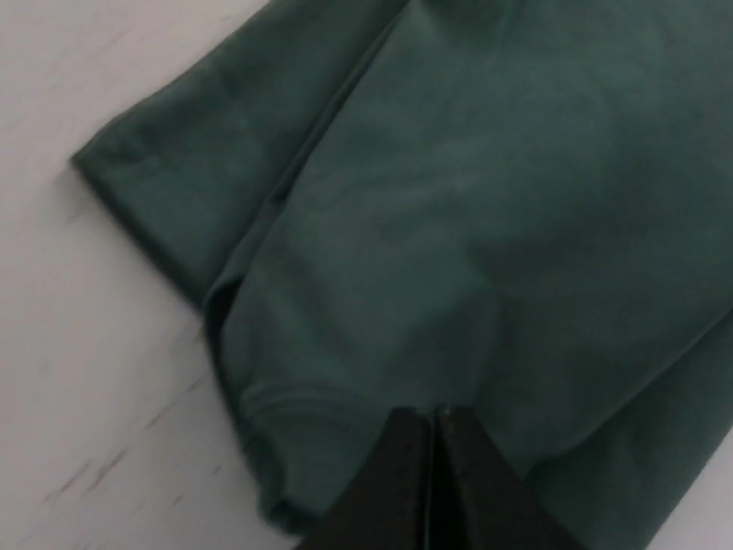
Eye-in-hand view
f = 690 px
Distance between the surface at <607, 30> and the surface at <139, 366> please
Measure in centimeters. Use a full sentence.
The real-world distance between the surface at <607, 30> and the surface at <139, 366> is approximately 21.8 cm.
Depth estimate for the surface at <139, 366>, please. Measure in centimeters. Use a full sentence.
From the viewpoint of this photo, the surface at <139, 366> is 24.6 cm away.
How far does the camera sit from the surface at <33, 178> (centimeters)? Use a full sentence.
From the viewpoint of this photo, the surface at <33, 178> is 26.4 cm away.
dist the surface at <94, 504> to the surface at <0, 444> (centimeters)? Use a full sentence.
The vector from the surface at <94, 504> to the surface at <0, 444> has a length of 3.8 cm.
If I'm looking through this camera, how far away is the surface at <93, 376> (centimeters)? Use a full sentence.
The surface at <93, 376> sits 24.6 cm from the camera.
